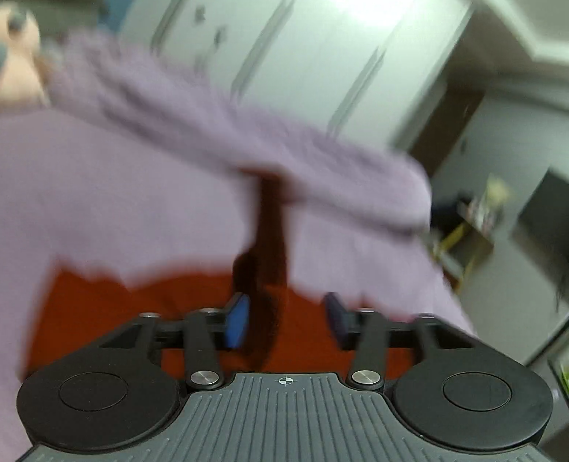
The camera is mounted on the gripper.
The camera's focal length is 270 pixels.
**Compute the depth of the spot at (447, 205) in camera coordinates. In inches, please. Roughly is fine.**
89 in

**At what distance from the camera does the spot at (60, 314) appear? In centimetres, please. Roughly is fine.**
18 cm

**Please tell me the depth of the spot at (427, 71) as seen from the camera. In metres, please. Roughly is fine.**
1.76 m

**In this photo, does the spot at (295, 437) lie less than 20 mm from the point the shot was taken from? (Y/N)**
N

